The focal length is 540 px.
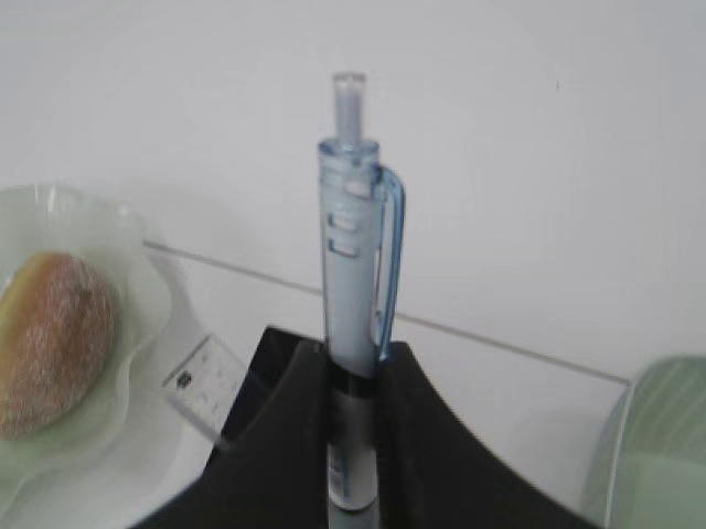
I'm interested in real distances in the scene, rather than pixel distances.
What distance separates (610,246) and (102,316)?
35.3cm

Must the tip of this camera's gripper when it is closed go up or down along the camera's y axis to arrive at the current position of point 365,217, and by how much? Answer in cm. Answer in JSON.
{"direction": "up", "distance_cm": 3.0}

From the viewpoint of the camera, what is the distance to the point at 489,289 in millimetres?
381

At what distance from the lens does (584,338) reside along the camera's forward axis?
14.03 inches

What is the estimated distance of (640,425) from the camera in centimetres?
29.1

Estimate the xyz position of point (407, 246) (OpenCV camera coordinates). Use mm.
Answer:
(39, 2, 404)

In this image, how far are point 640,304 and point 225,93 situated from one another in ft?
1.268

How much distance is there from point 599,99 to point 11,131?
1.721ft

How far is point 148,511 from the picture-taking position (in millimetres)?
315

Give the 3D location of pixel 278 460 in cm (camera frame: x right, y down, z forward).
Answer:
(-1.1, 3.0, 7.5)

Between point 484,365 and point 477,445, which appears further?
point 484,365

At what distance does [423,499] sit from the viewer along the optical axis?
65 millimetres

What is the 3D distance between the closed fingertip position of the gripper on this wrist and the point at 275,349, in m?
0.142

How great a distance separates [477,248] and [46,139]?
387 millimetres

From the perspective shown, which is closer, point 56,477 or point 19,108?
point 56,477

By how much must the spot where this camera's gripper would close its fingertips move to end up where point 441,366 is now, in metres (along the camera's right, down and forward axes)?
(0.057, 0.055, 0.231)

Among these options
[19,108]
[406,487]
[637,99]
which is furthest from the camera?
[19,108]

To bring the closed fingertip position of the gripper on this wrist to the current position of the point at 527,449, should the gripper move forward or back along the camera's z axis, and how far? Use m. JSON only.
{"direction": "forward", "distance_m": 0.200}

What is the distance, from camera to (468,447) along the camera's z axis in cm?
7.7

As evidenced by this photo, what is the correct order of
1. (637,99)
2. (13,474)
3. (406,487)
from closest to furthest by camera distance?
(406,487), (13,474), (637,99)

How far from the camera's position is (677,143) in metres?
0.443

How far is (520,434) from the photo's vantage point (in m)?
0.326

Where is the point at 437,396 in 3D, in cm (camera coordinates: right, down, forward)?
(1.4, 2.6, 9.3)

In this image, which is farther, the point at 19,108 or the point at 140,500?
the point at 19,108

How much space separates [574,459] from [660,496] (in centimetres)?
4.7

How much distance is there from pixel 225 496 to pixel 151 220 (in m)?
0.397

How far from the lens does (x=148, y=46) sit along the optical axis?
1.795ft
